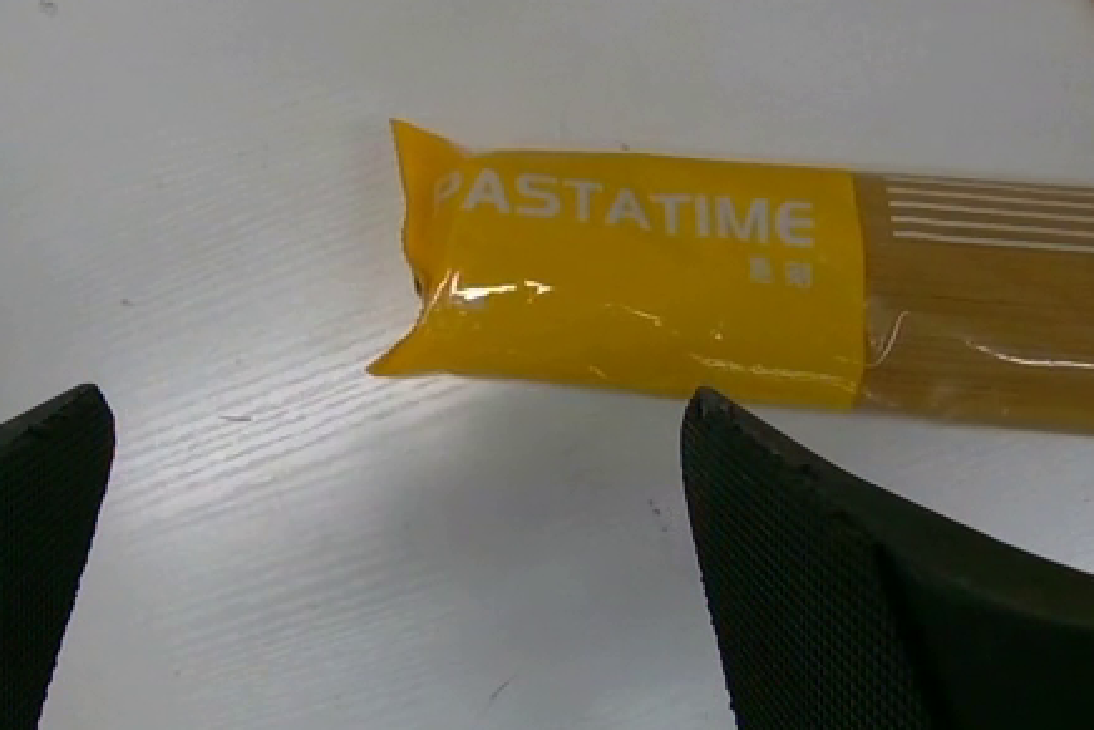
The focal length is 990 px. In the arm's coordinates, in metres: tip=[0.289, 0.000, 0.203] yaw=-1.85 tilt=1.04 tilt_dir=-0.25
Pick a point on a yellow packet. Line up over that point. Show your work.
Yellow packet: at (643, 272)
Going straight down, the gripper lands at: (446, 427)
Gap right in the picture ≈ 0.063 m
Gap up in the picture ≈ 0.047 m
Picture right, in the arm's axes = (cos(yaw), sin(yaw)) = (cos(-1.85), sin(-1.85)) = (-0.276, -0.961)
Picture up, in the arm's axes = (-sin(yaw), cos(yaw)) = (0.961, -0.276)
Move = gap right × picture right + gap up × picture up = 0.063 × (-0.276, -0.961) + 0.047 × (0.961, -0.276) = (0.028, -0.074) m
New position = tip + move = (0.289, 0.000) + (0.028, -0.074) = (0.317, -0.074) m
Length of the move = √(0.028² + (-0.074)²) = 0.079 m
Lined up already (within 0.02 m)? 0.079 ≥ 0.02, so no
